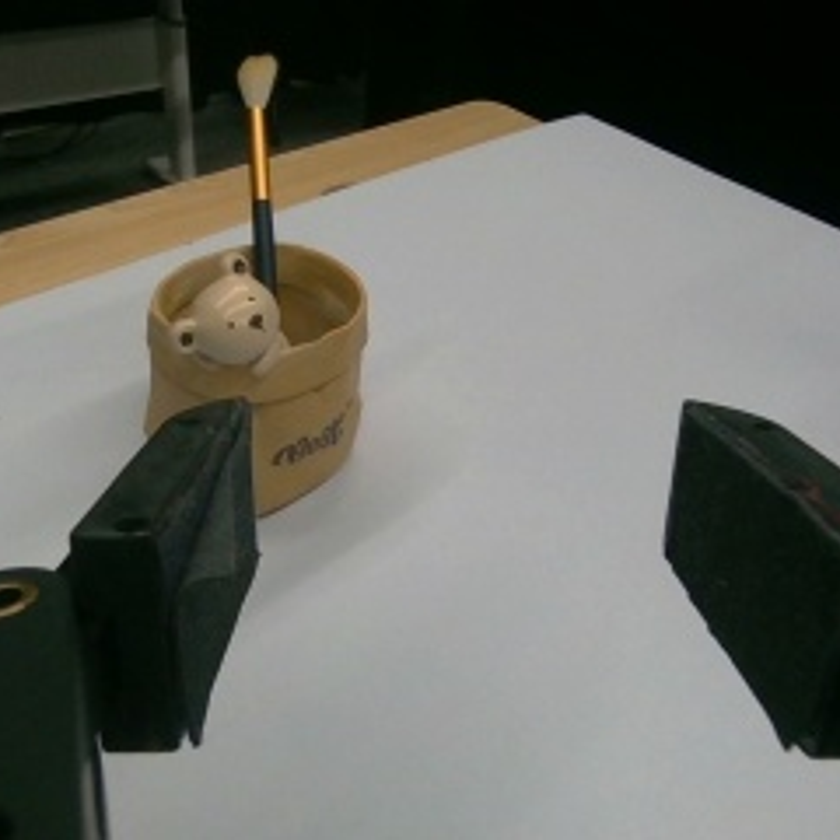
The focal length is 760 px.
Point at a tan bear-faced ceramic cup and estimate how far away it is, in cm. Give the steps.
Pixel: (292, 376)
Edge pixels: (153, 374), (360, 380)
Apparent size = sqrt((360 - 153)^2 + (380 - 374)^2) = 207 px
Real size: about 7.4 cm
Distance from the camera = focal length * real size / apparent size = 760 * 7.4 / 207 = 27.2 cm
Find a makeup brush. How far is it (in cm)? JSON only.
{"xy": [257, 71], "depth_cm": 28.4}
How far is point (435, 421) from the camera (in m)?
0.348
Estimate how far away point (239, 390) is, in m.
0.251
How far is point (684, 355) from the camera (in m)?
0.411
